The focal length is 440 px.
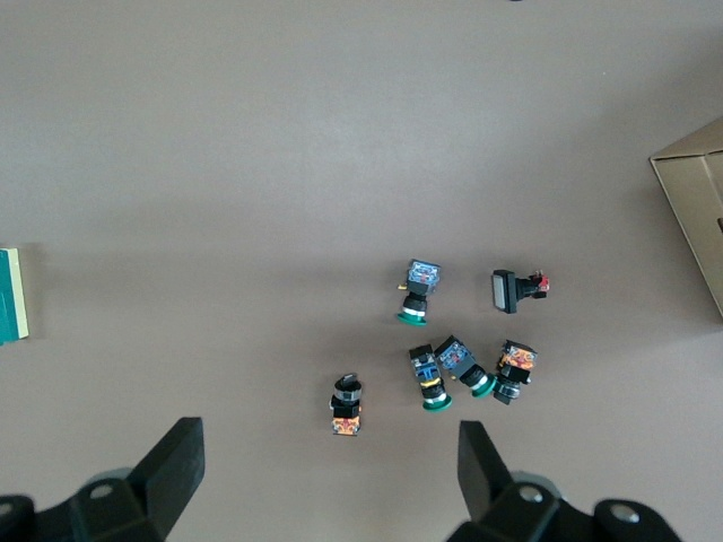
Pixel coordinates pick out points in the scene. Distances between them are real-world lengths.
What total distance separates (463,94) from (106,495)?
1.710 ft

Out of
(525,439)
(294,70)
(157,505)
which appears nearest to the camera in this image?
(157,505)

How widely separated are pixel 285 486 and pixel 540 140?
56.7 cm

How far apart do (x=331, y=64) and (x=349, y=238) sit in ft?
0.681

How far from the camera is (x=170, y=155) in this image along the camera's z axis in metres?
0.539

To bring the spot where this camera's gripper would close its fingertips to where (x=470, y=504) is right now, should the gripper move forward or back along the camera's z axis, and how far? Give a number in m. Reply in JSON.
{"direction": "back", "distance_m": 0.033}

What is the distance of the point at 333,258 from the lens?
0.553 metres

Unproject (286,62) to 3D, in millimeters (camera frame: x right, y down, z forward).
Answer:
(-93, -250, 516)

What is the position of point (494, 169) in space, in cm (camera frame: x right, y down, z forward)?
(15.7, -12.5, 52.9)

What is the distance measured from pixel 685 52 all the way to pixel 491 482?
59.7 centimetres

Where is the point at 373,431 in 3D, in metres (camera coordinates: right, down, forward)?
(0.012, 0.216, 0.591)

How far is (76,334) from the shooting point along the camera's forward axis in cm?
58.3

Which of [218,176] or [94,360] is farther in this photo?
[94,360]

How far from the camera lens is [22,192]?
0.553 meters

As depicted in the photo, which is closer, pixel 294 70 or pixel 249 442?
pixel 294 70

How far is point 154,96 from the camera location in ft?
1.731

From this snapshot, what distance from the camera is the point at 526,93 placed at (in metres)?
0.513

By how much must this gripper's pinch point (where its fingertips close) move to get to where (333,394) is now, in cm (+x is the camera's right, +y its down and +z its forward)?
(-3.0, 10.3, 41.8)

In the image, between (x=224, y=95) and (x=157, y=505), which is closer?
(x=157, y=505)

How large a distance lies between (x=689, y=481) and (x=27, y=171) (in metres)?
0.961

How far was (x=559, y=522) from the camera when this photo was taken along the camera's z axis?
0.099m

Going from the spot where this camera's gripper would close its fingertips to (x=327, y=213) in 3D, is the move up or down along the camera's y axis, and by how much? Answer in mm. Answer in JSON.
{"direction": "up", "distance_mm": 133}

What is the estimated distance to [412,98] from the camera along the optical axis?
0.518m

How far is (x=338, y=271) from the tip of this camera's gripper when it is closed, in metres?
0.398

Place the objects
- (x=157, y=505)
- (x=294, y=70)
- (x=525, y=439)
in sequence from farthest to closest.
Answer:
(x=525, y=439) → (x=294, y=70) → (x=157, y=505)

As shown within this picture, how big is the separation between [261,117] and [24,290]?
15.45 inches

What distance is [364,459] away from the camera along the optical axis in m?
0.598
